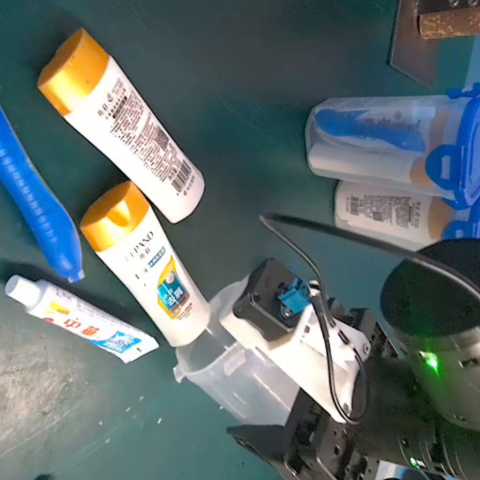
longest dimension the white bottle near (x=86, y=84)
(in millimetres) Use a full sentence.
Measured end to end, the white bottle near (x=86, y=84) is approximately 119 mm.

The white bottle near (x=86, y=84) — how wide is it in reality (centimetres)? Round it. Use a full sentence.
The real width of the white bottle near (x=86, y=84) is roughly 4 cm.

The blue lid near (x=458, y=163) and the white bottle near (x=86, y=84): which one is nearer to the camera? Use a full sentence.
Of the blue lid near (x=458, y=163) and the white bottle near (x=86, y=84), the lower depth value goes to the white bottle.

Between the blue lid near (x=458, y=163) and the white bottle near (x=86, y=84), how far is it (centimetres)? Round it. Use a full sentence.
In the real scene, the white bottle near (x=86, y=84) and the blue lid near (x=458, y=163) are separated by 27 cm, point to point.

